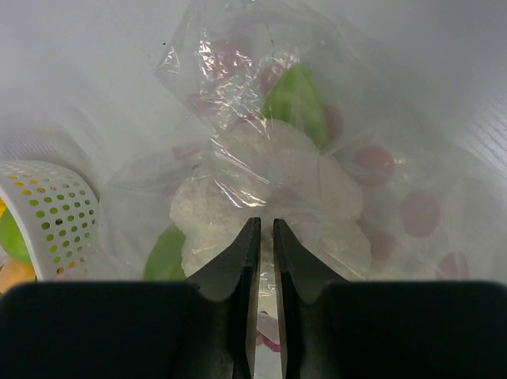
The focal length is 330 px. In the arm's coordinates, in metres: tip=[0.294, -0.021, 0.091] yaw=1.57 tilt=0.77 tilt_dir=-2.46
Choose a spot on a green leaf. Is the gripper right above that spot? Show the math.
Green leaf: at (293, 102)
Going straight down, the gripper lands at: (302, 200)
Gap right in the picture ≈ -0.022 m
Gap up in the picture ≈ 0.051 m
Picture right, in the arm's axes = (cos(yaw), sin(yaw)) = (cos(1.57), sin(1.57)) = (0.001, 1.000)
Picture up, in the arm's axes = (-sin(yaw), cos(yaw)) = (-1.000, 0.001)
Move = gap right × picture right + gap up × picture up = -0.022 × (0.001, 1.000) + 0.051 × (-1.000, 0.001) = (-0.051, -0.022) m
New position = tip + move = (0.294, -0.021) + (-0.051, -0.022) = (0.243, -0.043) m
Length of the move = √((-0.051)² + (-0.022)²) = 0.056 m
Lined up (within 0.02 m)? 0.056 ≥ 0.02, so no
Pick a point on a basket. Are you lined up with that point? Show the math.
Basket: at (52, 204)
Going straight down, the gripper lands at: (302, 200)
Gap right in the picture ≈ -0.251 m
Gap up in the picture ≈ -0.045 m
Picture right, in the arm's axes = (cos(yaw), sin(yaw)) = (cos(1.57), sin(1.57)) = (0.001, 1.000)
Picture up, in the arm's axes = (-sin(yaw), cos(yaw)) = (-1.000, 0.001)
Move = gap right × picture right + gap up × picture up = -0.251 × (0.001, 1.000) + (-0.045) × (-1.000, 0.001) = (0.045, -0.251) m
New position = tip + move = (0.294, -0.021) + (0.045, -0.251) = (0.339, -0.272) m
Length of the move = √(0.045² + (-0.251)²) = 0.255 m
Lined up (within 0.02 m)? 0.255 ≥ 0.02, so no
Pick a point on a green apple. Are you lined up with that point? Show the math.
Green apple: at (12, 241)
Going straight down, the gripper lands at: (302, 200)
Gap right in the picture ≈ -0.280 m
Gap up in the picture ≈ -0.078 m
Picture right, in the arm's axes = (cos(yaw), sin(yaw)) = (cos(1.57), sin(1.57)) = (0.001, 1.000)
Picture up, in the arm's axes = (-sin(yaw), cos(yaw)) = (-1.000, 0.001)
Move = gap right × picture right + gap up × picture up = -0.280 × (0.001, 1.000) + (-0.078) × (-1.000, 0.001) = (0.078, -0.280) m
New position = tip + move = (0.294, -0.021) + (0.078, -0.280) = (0.372, -0.301) m
Length of the move = √(0.078² + (-0.280)²) = 0.291 m
Lined up (within 0.02 m)? 0.291 ≥ 0.02, so no
